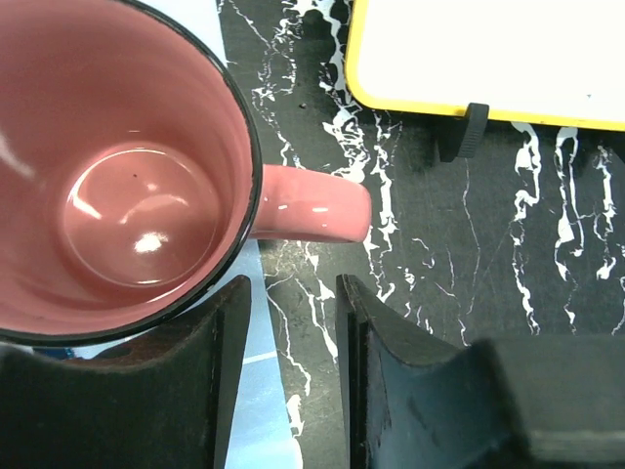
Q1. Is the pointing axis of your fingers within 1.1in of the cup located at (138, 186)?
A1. no

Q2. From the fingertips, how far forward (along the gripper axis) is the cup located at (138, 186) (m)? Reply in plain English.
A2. Projected onto the approach axis, the distance from the fingertips to the cup located at (138, 186) comes to 0.04m.

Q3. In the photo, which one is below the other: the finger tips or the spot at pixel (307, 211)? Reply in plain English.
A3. The finger tips appear below the spot at pixel (307, 211) in the photo.

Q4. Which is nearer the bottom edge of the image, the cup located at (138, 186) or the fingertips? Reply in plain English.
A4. The fingertips are closer to the bottom edge than the cup located at (138, 186).

